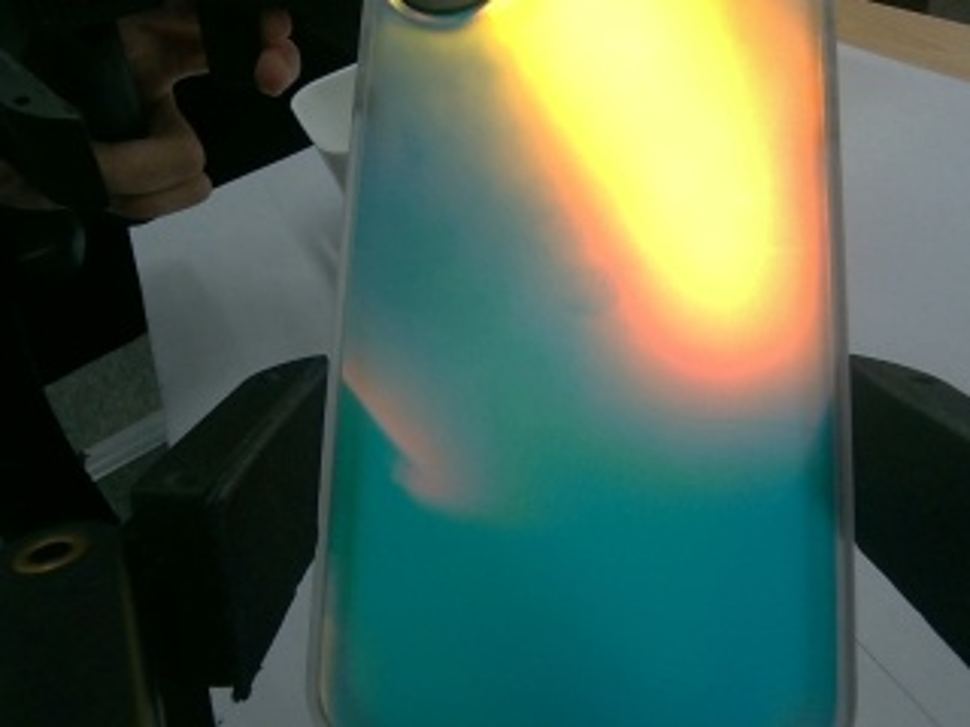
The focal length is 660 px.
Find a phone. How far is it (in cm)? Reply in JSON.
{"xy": [586, 567], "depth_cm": 7.7}
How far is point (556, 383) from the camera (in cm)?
8.1
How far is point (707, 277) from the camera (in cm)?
8.2
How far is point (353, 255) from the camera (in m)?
0.084
